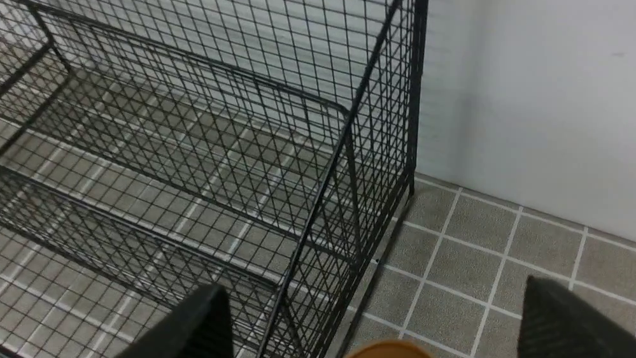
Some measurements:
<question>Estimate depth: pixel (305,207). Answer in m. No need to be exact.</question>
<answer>About 0.46 m</answer>
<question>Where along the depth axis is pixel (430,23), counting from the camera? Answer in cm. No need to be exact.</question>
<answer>About 34 cm</answer>
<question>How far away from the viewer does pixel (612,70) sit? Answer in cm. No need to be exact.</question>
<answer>About 30 cm</answer>
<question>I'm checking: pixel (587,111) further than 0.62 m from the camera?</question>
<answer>No</answer>
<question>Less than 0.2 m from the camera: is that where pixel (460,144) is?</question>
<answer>No</answer>
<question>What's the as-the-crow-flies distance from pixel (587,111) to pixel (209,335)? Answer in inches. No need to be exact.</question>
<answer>About 12 in</answer>
